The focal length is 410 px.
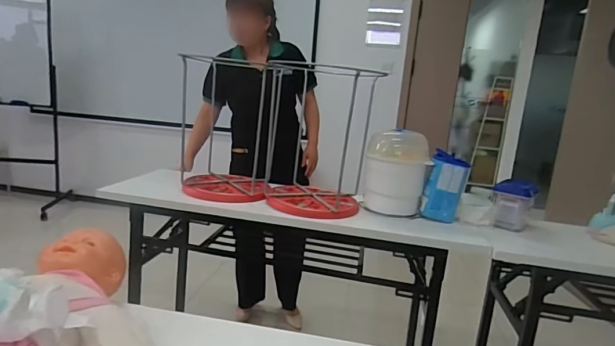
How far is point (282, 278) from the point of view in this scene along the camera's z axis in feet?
7.131

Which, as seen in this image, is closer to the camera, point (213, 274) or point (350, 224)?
point (350, 224)

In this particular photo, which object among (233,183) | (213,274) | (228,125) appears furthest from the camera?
(213,274)

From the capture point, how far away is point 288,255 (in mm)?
2112

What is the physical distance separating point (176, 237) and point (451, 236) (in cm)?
109.9

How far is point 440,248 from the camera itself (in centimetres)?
124.4

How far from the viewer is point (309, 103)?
205.9cm

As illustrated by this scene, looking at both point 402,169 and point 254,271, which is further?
point 254,271

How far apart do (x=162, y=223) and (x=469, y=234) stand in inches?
40.84

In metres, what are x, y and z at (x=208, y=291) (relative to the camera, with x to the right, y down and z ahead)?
(-0.638, 0.762, 2.656)

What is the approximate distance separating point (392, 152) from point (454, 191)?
238 mm

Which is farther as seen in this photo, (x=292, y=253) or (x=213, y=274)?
(x=213, y=274)

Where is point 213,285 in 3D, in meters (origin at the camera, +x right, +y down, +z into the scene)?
(-0.607, 0.723, 2.652)

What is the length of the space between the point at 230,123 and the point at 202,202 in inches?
27.53

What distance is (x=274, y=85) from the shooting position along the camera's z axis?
1.565 meters

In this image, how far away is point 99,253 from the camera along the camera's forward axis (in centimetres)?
64.1

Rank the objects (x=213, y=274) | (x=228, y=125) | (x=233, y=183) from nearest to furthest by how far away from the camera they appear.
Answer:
(x=233, y=183), (x=228, y=125), (x=213, y=274)

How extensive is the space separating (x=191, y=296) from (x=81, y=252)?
2154 mm

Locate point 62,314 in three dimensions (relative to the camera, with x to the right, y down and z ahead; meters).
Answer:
(-0.303, 0.176, 0.511)

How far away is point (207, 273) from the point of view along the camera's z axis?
8.656 ft

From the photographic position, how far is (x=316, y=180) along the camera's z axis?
96.97 inches

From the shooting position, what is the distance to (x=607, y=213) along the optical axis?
154.6 cm

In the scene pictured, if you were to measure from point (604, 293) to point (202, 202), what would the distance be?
1.416 m
